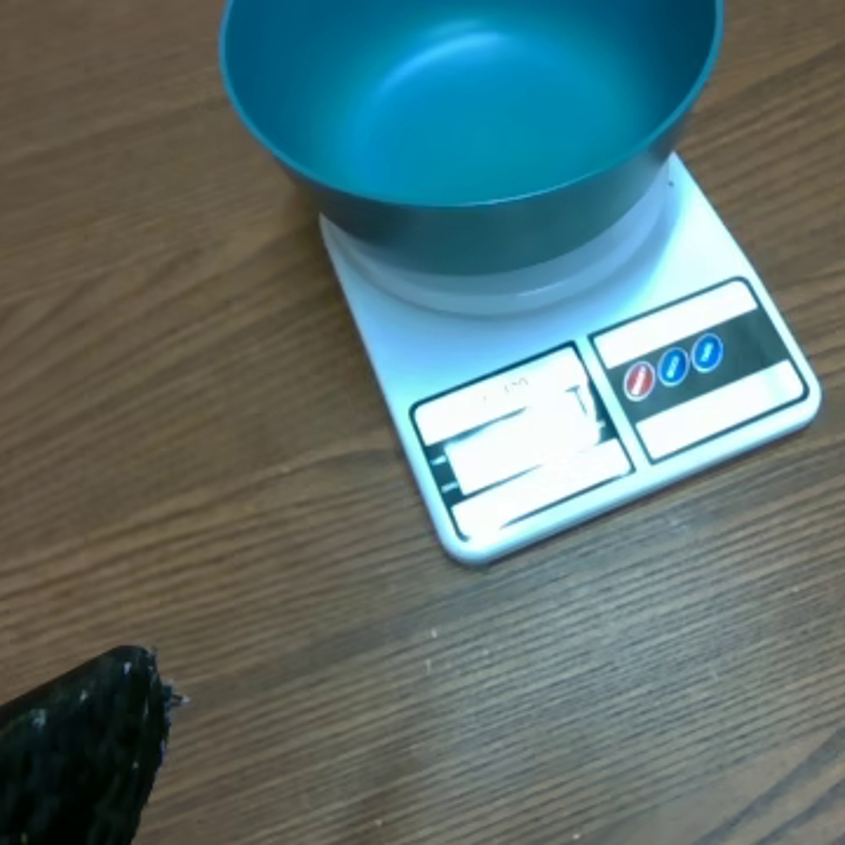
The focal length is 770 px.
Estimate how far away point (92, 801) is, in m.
0.082
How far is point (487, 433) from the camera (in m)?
0.280
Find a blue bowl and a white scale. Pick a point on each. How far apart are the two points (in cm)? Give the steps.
Blue bowl: at (470, 118), depth ≈ 31.3 cm
White scale: at (595, 372), depth ≈ 28.7 cm
Offset in the image plane ≈ 11.7 cm
Depth offset = 31.3 − 28.7 = 2.6 cm
Straight-line distance = √(offset in the image plane² + depth offset²) = √(11.7² + 2.6²) = 12.0 cm
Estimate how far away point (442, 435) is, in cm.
28.0
